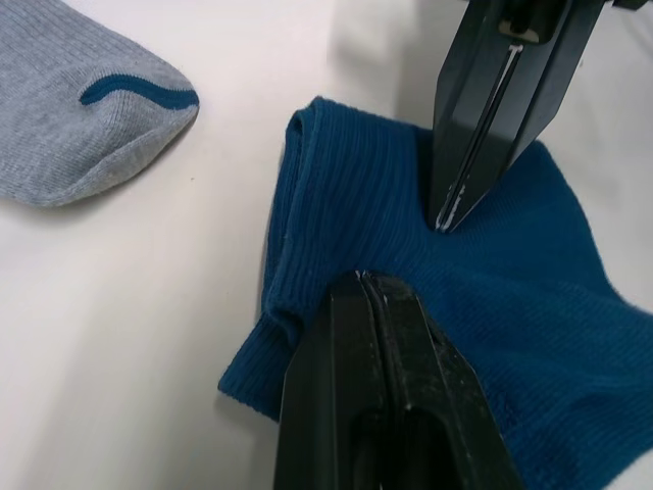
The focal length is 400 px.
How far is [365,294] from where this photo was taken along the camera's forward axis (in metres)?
0.078

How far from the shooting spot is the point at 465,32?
0.117 metres

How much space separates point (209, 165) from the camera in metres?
0.146

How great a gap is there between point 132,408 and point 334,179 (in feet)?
0.265

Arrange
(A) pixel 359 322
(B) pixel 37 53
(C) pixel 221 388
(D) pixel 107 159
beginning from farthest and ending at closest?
(B) pixel 37 53, (D) pixel 107 159, (C) pixel 221 388, (A) pixel 359 322

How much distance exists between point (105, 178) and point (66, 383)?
62 mm

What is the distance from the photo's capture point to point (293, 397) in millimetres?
62

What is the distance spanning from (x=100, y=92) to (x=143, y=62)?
22mm

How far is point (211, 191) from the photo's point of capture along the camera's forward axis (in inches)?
5.50

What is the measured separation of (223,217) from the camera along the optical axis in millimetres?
134

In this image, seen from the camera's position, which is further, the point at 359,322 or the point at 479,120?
the point at 479,120

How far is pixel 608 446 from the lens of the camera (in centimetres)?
8.3

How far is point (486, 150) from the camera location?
0.111 meters

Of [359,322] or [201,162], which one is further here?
[201,162]

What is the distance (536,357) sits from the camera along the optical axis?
0.093m

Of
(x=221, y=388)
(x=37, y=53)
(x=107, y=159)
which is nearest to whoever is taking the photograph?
(x=221, y=388)

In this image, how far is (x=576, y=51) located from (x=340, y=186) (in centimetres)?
7.7

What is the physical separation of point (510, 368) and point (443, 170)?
0.175ft

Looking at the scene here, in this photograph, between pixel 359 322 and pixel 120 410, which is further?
pixel 120 410

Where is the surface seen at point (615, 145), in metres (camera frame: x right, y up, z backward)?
(0.114, 0.039, -0.159)

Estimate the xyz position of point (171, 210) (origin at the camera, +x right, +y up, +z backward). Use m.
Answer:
(-0.053, 0.011, -0.135)

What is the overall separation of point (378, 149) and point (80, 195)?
93 millimetres

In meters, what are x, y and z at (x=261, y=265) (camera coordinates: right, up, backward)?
(-0.020, -0.007, -0.124)
